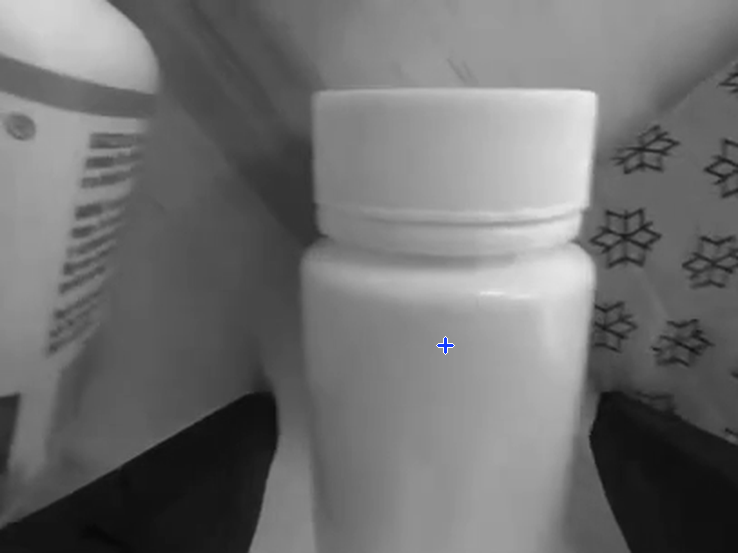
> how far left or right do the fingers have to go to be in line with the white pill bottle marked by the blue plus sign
0.1 in left
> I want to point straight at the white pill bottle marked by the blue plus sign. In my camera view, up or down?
up
